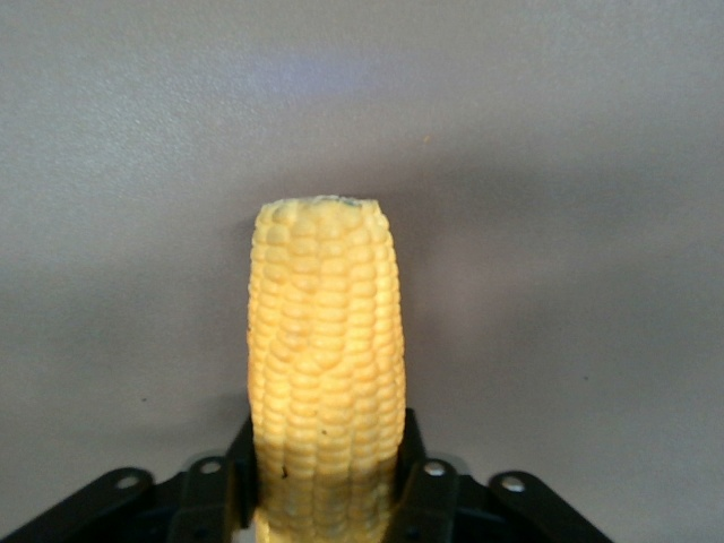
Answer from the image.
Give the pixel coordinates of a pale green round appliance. This photo doesn't show any pale green round appliance.
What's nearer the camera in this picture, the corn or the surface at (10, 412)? the corn
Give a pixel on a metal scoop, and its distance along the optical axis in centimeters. I can't see the metal scoop here.
